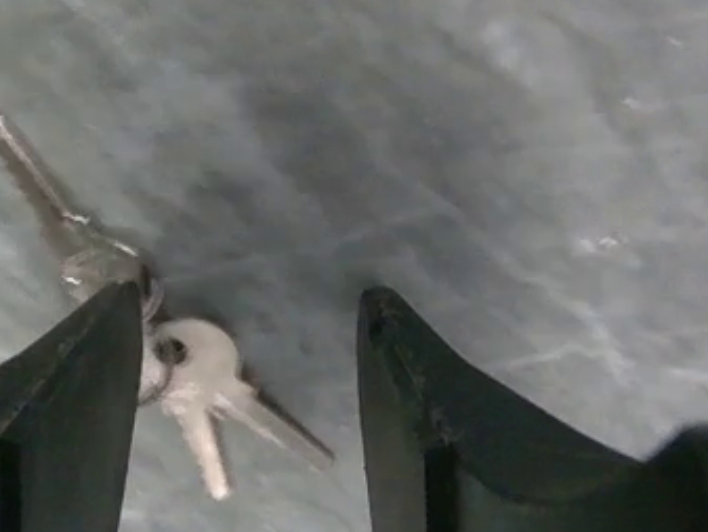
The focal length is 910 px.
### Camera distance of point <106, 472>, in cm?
Approx. 11.8 centimetres

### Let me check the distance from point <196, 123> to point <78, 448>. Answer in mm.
Approx. 58 millimetres

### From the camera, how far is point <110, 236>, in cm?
Approx. 15.2 centimetres

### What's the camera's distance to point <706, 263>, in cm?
Approx. 14.4 centimetres

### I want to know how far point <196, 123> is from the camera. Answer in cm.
Approx. 14.0 centimetres

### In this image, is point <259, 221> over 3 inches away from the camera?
Yes

